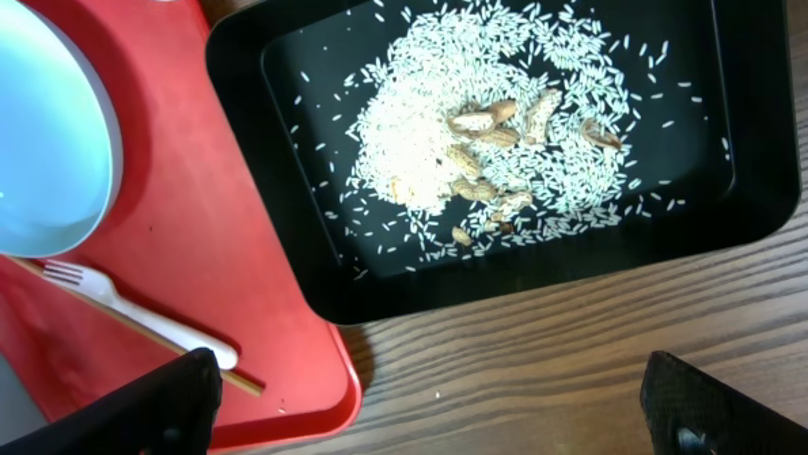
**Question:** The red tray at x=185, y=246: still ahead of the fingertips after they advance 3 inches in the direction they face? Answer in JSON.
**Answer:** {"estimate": true}

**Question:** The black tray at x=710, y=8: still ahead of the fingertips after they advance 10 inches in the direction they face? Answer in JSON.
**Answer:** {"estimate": false}

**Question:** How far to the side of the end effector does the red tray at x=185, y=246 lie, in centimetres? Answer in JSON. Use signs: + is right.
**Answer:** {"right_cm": -17.8}

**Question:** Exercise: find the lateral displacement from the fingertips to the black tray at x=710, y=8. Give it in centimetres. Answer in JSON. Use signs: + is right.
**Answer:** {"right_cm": 14.1}

